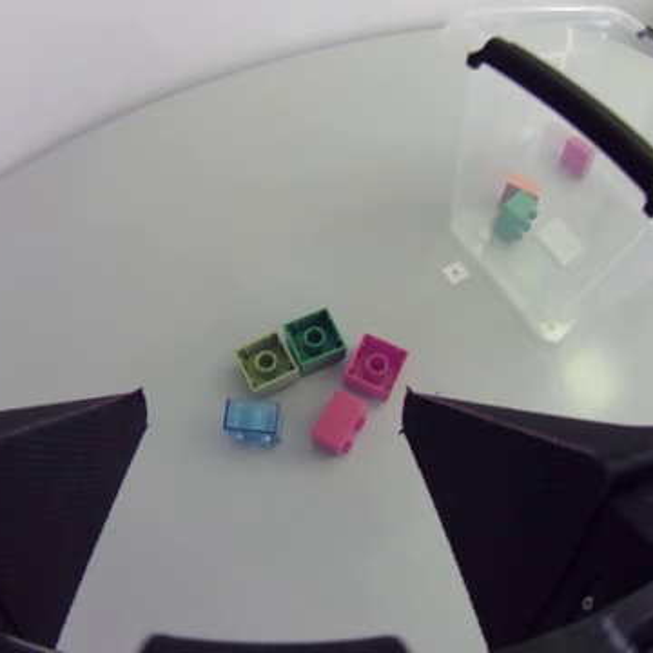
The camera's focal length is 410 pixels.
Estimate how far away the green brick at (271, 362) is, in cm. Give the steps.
True size ≈ 3.3 cm
Endpoints: (244, 377), (289, 354)
Size in pixels = √((289 - 244)² + (377 - 354)²) = 51 px
Depth = focal length × true size / size in pixels = 410 × 3.3 / 51 = 26.5 cm
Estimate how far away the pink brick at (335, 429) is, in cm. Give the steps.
True size ≈ 3.6 cm
Endpoints: (325, 449), (355, 395)
Size in pixels = √((355 - 325)² + (449 - 395)²) = 62 px
Depth = focal length × true size / size in pixels = 410 × 3.6 / 62 = 23.8 cm
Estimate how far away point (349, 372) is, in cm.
25.2
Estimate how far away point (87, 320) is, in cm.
31.4
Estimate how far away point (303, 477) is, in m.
0.24
